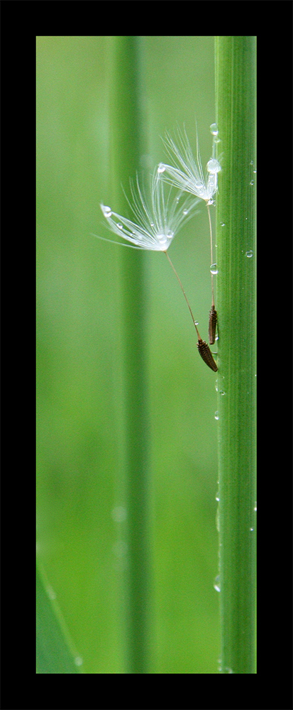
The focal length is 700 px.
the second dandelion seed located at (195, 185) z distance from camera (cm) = 4.7
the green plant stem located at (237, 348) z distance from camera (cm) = 4.4
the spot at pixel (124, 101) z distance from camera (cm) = 5.3
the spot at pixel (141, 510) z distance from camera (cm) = 5.8
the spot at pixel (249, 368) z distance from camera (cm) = 4.4
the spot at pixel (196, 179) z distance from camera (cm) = 4.7
